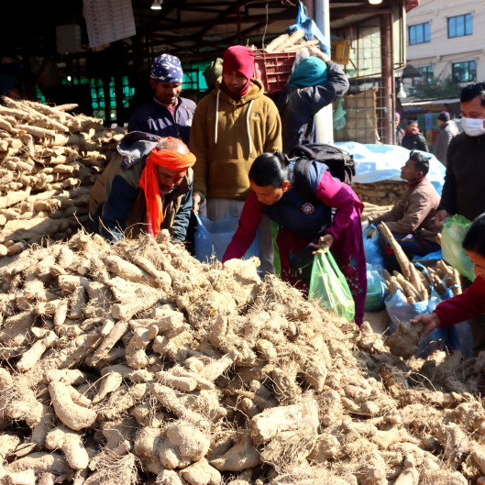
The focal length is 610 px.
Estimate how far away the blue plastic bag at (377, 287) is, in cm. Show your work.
Edge pixels: (377, 264), (375, 311)
Actual size ~ 37.2 cm
Apparent size = sqrt((377 - 375)**2 + (311 - 264)**2) = 47 px
Distance from the camera = focal length * actual size / apparent size = 610 * 37.2 / 47 = 482.8 cm
